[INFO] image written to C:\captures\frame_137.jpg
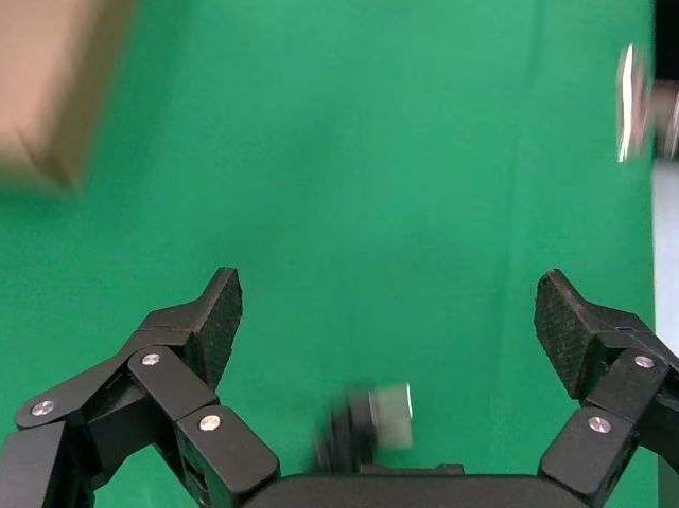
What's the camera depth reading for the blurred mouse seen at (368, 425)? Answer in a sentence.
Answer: The blurred mouse seen at (368, 425) sits 270 mm from the camera.
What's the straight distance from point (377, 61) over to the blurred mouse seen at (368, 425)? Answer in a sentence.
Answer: Point (377, 61) and the blurred mouse seen at (368, 425) are 246 mm apart.
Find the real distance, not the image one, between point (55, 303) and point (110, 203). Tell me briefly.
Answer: The distance from point (55, 303) to point (110, 203) is 69 mm.
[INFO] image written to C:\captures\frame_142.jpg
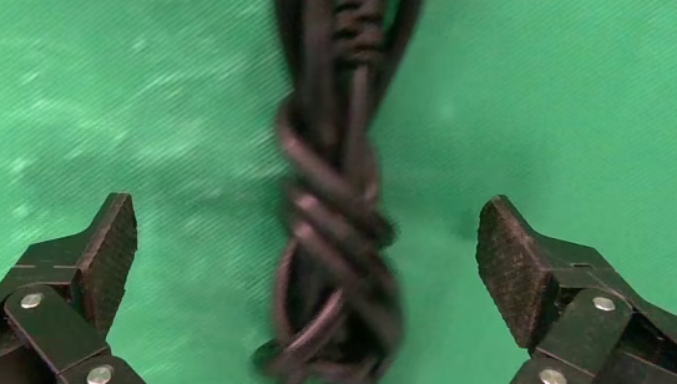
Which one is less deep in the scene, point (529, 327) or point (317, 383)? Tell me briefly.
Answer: Depth-wise, of point (529, 327) and point (317, 383), the nearer is point (529, 327).
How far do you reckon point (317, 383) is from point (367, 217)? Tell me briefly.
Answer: Point (317, 383) and point (367, 217) sit about 54 mm from each other.
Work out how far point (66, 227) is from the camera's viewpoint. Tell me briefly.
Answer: The photo places point (66, 227) at a depth of 166 mm.
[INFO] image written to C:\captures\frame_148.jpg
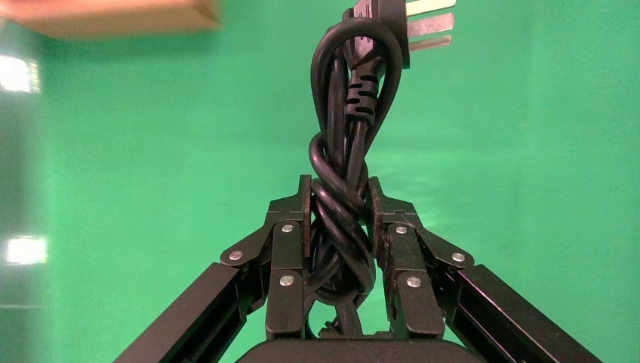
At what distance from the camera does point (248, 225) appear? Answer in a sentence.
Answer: In this image, the depth of point (248, 225) is roughly 328 mm.
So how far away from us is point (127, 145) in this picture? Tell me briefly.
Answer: Along the camera's viewing axis, point (127, 145) is 332 mm out.
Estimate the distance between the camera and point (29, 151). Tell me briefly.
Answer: Judging by eye, point (29, 151) is 339 mm from the camera.
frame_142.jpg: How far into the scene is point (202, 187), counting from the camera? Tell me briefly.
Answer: Point (202, 187) lies at roughly 170 mm from the camera.
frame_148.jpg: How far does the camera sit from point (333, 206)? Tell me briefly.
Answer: Along the camera's viewing axis, point (333, 206) is 139 mm out.
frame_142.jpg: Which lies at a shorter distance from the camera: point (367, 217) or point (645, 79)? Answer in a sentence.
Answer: Looking at point (367, 217) and point (645, 79), what sits nearer the lens is point (367, 217).
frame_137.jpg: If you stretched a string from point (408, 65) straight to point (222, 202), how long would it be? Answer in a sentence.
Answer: The vector from point (408, 65) to point (222, 202) has a length of 163 mm.
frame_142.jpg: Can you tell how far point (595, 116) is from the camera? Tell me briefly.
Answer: The distance between the lens and point (595, 116) is 183 mm.
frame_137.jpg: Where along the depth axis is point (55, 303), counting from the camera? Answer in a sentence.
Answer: Seen from the camera, point (55, 303) lies at a depth of 285 mm.
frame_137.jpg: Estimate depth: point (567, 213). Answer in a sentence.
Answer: From where the picture was taken, point (567, 213) is about 309 mm away.
